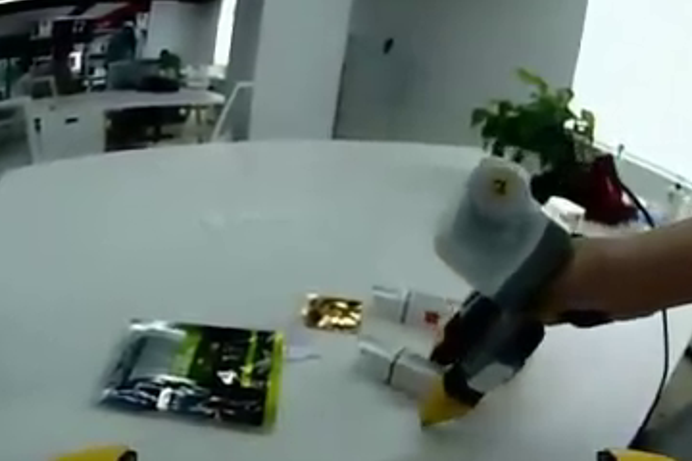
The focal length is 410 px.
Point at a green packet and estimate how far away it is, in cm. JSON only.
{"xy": [191, 369], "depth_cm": 32.2}
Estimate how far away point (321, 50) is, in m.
2.75
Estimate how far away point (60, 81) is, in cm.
314.8
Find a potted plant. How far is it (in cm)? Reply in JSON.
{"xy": [541, 133], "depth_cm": 95.9}
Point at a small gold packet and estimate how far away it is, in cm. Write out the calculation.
Pixel: (327, 312)
Endpoints: (302, 310), (359, 317)
Apparent span = √((359 - 302)² + (317 - 310)²) = 57 px
Real span ≈ 6.3 cm
Depth = focal length × real span / apparent span = 410 × 6.3 / 57 = 45.3 cm
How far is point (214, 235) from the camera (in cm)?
56.5
